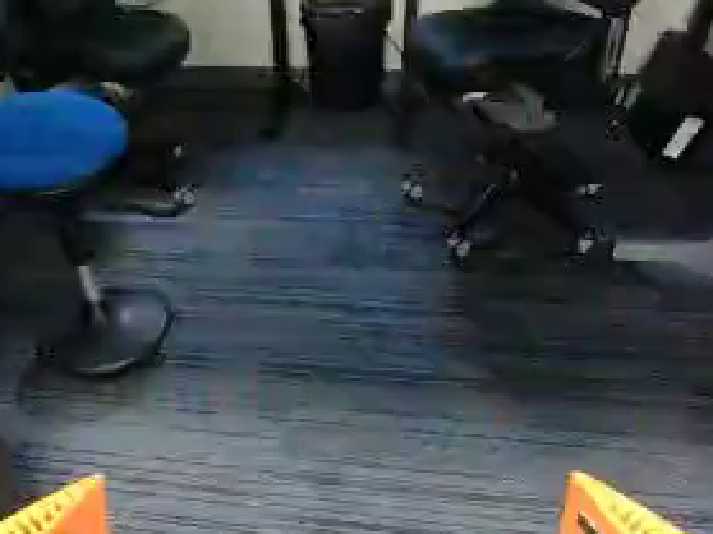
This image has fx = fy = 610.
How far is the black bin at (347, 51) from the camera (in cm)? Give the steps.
True span ≈ 30.4 cm
Edge pixels: (307, 51), (382, 51)
Span in the image = 382 − 307 = 75 px
Distance = focal length × true span / span in the image = 610 × 30.4 / 75 = 247.3 cm
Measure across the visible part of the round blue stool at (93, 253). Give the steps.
True span ≈ 59.7 cm
Edge pixels: (12, 95), (148, 361)
Span in the image = √((148 − 12)² + (361 − 95)²) = 299 px
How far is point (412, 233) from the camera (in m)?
1.84
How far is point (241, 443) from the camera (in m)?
1.26
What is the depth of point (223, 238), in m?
1.85
